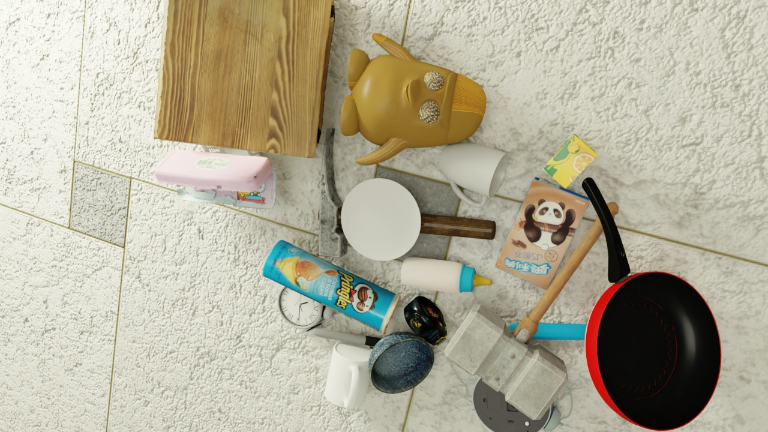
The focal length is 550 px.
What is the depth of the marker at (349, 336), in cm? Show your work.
Opposite edges: (308, 331), (377, 343)
Physical size parallel to the image plane ~ 12.2 cm
Apparent size = sqrt((377 - 308)**2 + (343 - 331)**2) = 70 px
Distance from the camera = focal length * physical size / apparent size = 550 * 12.2 / 70 = 95.9 cm
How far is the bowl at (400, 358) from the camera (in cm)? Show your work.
Opposite edges: (368, 362), (433, 362)
Physical size parallel to the image plane ~ 11.0 cm
Apparent size = 433 - 368 = 65 px
Distance from the camera = focal length * physical size / apparent size = 550 * 11.0 / 65 = 93.1 cm
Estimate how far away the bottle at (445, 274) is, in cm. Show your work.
Opposite edges: (400, 271), (491, 281)
Physical size parallel to the image plane ~ 14.8 cm
Apparent size = sqrt((491 - 400)**2 + (281 - 271)**2) = 92 px
Distance from the camera = focal length * physical size / apparent size = 550 * 14.8 / 92 = 88.5 cm
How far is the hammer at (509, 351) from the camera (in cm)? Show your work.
Opposite edges: (600, 220), (483, 382)
Physical size parallel to the image plane ~ 28.9 cm
Apparent size = sqrt((600 - 483)**2 + (382 - 220)**2) = 200 px
Distance from the camera = focal length * physical size / apparent size = 550 * 28.9 / 200 = 79.5 cm
